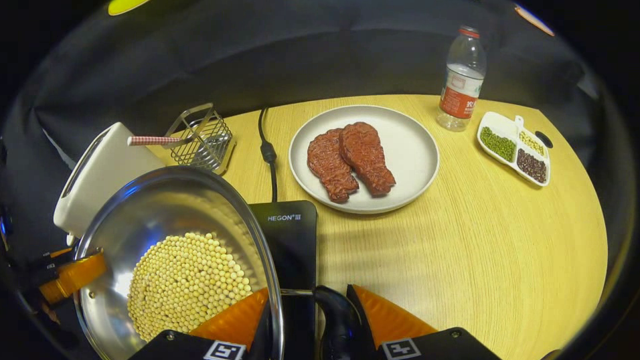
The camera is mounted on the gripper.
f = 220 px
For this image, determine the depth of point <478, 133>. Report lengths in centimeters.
approximately 28.4 centimeters

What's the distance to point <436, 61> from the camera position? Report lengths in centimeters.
approximately 33.0 centimeters

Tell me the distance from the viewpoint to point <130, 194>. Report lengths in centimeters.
approximately 16.4 centimeters

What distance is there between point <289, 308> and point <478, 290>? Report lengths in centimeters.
approximately 20.8 centimeters

